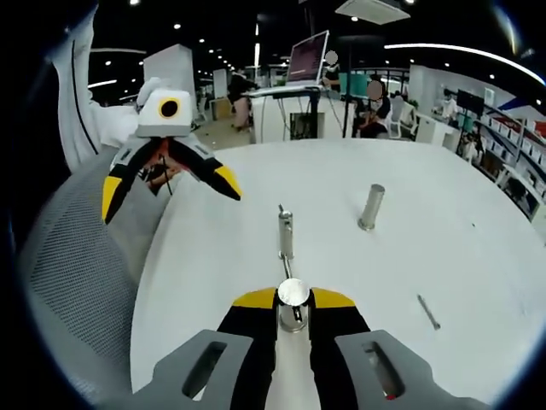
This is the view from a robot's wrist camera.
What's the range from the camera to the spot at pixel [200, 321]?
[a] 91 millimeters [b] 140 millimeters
[b] 140 millimeters
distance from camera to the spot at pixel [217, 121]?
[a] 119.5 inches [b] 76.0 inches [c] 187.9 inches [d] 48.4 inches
[c] 187.9 inches
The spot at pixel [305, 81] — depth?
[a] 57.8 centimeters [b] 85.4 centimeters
[a] 57.8 centimeters
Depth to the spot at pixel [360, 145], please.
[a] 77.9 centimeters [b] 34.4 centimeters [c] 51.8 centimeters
[c] 51.8 centimeters
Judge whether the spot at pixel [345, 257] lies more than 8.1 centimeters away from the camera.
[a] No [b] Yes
[b] Yes
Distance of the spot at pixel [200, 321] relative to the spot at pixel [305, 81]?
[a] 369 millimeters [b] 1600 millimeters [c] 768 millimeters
[c] 768 millimeters
